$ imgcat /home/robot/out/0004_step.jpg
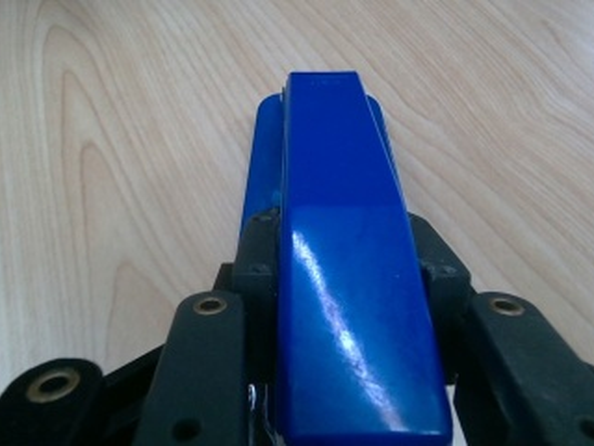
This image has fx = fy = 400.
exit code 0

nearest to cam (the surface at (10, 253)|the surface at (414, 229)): surface at (414, 229)
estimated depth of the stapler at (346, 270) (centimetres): 8
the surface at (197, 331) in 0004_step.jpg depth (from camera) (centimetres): 6
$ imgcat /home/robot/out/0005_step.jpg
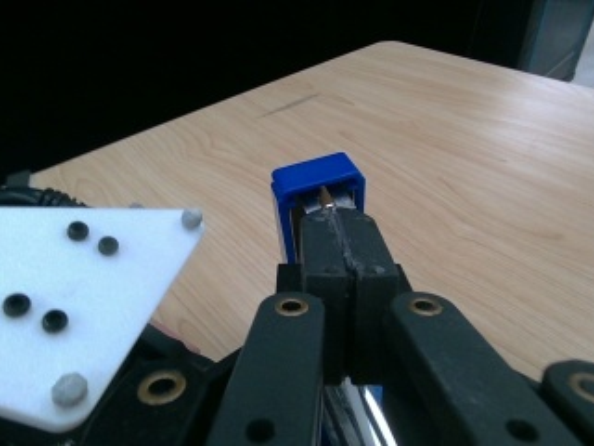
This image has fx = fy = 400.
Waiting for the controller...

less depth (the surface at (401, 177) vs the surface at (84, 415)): surface at (84, 415)
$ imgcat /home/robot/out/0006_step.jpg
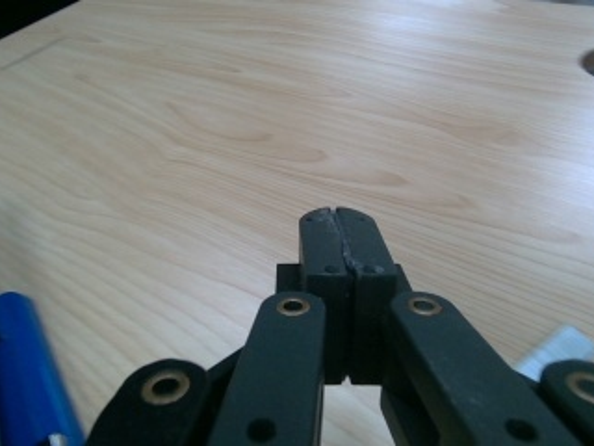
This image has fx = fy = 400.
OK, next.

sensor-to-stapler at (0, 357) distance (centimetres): 17
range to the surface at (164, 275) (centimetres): 20
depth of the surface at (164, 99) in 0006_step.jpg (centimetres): 31
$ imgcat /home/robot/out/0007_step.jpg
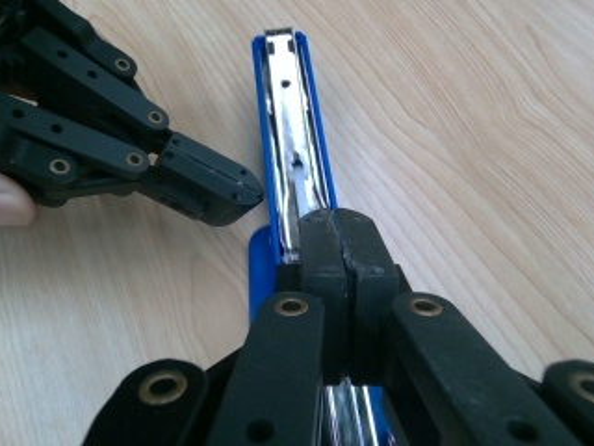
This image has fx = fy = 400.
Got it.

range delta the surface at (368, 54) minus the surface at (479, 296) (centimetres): 6
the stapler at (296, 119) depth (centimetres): 16
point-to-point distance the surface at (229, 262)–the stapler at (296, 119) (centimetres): 7
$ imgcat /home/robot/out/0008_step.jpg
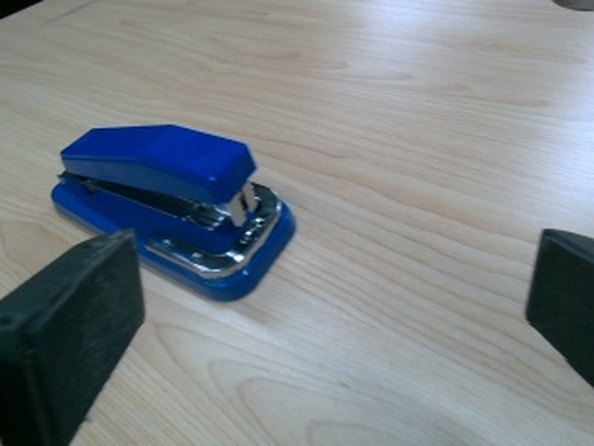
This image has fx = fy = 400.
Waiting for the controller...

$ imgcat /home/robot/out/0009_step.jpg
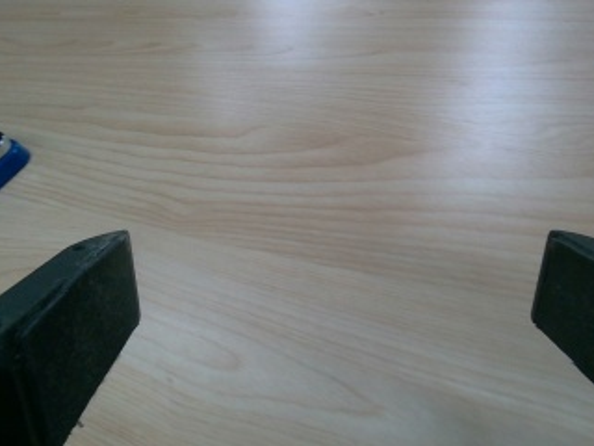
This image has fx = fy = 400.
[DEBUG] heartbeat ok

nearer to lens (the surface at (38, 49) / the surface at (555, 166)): surface at (555, 166)
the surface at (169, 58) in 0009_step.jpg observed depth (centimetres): 31
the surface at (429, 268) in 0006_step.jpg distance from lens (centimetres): 18
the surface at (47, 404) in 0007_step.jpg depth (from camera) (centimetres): 16
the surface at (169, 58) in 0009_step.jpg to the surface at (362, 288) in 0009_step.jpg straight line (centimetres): 25
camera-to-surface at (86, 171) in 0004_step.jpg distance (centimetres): 15
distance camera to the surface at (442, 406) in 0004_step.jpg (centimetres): 6
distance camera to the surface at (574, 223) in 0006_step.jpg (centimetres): 19
